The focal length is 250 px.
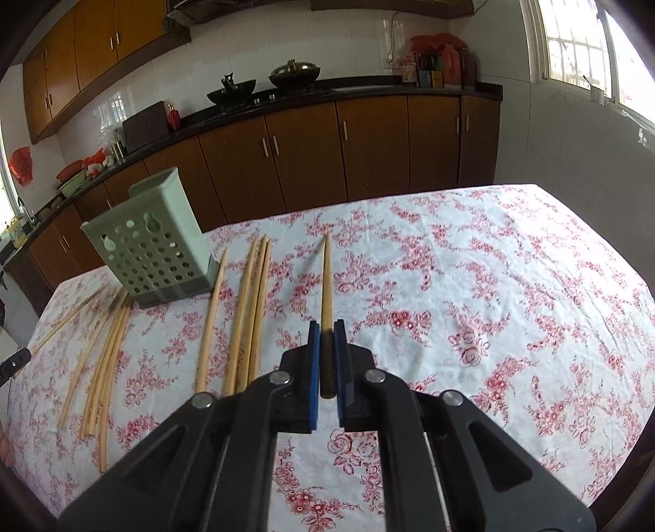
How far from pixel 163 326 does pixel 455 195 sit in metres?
0.477

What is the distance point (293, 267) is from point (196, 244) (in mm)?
116

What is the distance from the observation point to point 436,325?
20.5 centimetres

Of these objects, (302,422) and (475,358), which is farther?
(475,358)

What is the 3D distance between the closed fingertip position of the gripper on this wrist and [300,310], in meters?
0.116

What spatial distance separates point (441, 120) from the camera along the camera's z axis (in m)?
1.204

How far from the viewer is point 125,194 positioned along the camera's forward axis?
1.146 m

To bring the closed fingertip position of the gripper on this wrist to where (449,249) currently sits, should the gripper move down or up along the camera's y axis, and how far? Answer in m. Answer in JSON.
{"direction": "up", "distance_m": 0.057}

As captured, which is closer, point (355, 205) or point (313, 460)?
point (313, 460)

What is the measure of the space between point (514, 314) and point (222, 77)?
1.965 m

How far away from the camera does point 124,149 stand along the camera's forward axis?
134.1 centimetres

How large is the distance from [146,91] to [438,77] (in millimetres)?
2144

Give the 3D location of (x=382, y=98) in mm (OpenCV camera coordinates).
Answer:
(301, -907, 1106)

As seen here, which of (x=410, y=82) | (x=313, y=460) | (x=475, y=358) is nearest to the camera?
(x=313, y=460)

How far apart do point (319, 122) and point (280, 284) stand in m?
1.176

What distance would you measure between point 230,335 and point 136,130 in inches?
79.92

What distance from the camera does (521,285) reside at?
0.217 m

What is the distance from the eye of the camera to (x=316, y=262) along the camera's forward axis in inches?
11.58

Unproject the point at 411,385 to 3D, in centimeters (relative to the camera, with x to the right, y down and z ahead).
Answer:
(6.4, 8.9, 16.7)

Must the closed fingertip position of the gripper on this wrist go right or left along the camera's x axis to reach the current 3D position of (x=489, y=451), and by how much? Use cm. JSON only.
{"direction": "right", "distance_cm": 4.5}

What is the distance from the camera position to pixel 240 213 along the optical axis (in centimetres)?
142.4

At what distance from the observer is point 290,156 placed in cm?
125.8

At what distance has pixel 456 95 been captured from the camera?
3.610 feet

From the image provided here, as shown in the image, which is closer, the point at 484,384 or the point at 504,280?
the point at 484,384

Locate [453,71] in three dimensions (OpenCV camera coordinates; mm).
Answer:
(842, -1298, 1129)

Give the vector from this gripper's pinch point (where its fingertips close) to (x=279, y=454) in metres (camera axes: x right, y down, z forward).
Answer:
(-0.034, 0.096, 0.011)

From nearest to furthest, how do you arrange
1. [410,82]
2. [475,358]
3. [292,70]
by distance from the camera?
1. [475,358]
2. [292,70]
3. [410,82]
